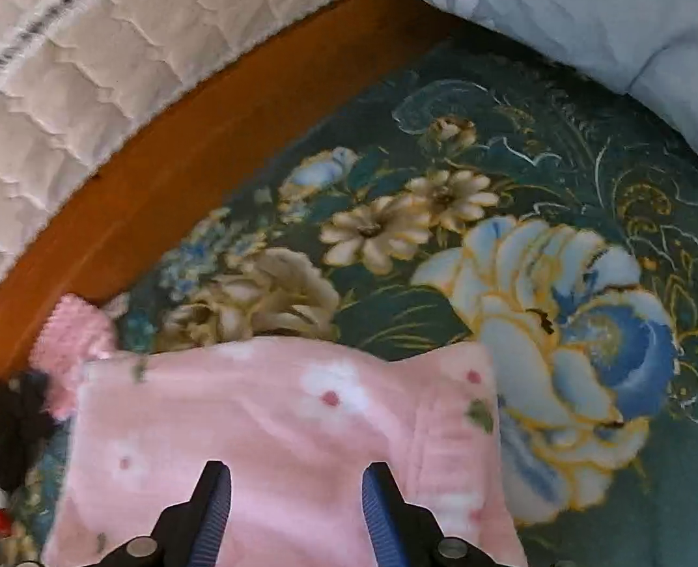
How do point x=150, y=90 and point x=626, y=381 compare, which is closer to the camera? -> Point x=626, y=381
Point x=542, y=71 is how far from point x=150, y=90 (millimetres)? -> 387 mm
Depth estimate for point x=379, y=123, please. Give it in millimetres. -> 380 mm
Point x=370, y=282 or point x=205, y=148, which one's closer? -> Point x=370, y=282
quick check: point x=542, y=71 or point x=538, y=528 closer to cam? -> Point x=538, y=528
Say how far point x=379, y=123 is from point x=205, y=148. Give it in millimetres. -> 178 mm
